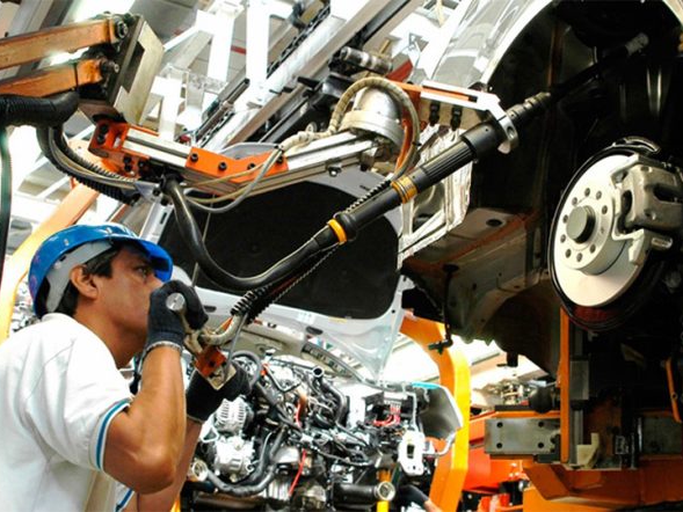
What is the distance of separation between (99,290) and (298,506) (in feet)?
12.3

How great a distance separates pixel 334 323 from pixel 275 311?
381mm

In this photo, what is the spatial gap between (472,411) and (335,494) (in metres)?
1.77

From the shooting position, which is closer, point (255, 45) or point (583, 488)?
point (583, 488)

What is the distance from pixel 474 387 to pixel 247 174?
9063mm

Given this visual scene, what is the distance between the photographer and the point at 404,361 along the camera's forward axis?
1360cm

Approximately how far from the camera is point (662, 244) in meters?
2.17

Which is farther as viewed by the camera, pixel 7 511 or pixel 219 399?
pixel 219 399

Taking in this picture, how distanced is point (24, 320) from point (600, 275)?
630 cm

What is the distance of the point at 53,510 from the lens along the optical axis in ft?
6.35

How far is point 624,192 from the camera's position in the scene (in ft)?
7.41

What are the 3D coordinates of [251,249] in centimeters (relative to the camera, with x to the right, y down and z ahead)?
(-47, -3, 464)

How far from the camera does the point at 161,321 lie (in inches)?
81.3

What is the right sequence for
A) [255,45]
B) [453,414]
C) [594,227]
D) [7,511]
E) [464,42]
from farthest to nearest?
[453,414] > [255,45] > [464,42] > [594,227] > [7,511]

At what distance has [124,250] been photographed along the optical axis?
249 centimetres

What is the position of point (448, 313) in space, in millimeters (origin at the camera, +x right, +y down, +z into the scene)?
(431, 232, 3599)

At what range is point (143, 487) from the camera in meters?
1.82

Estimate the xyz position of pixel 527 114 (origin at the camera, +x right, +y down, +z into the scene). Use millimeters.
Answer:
(533, -408, 2559)

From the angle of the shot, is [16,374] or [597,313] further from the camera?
[597,313]

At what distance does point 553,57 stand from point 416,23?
6.45 feet

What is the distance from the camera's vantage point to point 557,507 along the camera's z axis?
3669 millimetres

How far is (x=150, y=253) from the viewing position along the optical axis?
98.9 inches

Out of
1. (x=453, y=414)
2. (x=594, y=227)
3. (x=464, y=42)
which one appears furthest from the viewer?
(x=453, y=414)
